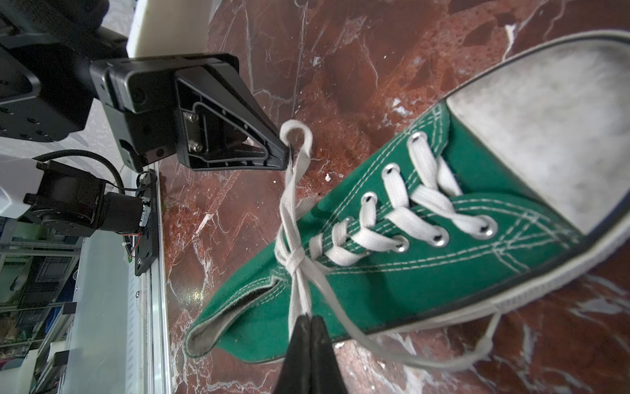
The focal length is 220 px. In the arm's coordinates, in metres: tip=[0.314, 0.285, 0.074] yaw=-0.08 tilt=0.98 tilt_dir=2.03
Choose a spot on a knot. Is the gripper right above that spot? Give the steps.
Knot: at (295, 261)
Spot straight below the gripper: (346, 314)
Gap right in the image ≈ -0.008 m
Gap up in the image ≈ 0.025 m
Image right, in the arm's axes = (cos(yaw), sin(yaw)) = (cos(-0.08), sin(-0.08)) = (0.997, -0.080)
Image up, in the arm's axes = (-sin(yaw), cos(yaw)) = (0.080, 0.997)
Move = gap right × image right + gap up × image up = -0.008 × (0.997, -0.080) + 0.025 × (0.080, 0.997) = (-0.006, 0.026) m
Goal = tip + move = (0.314, 0.285) + (-0.006, 0.026) = (0.308, 0.311) m
Length of the move = √((-0.006)² + 0.026²) = 0.027 m
Lined up (within 0.02 m)? 0.027 ≥ 0.02, so no
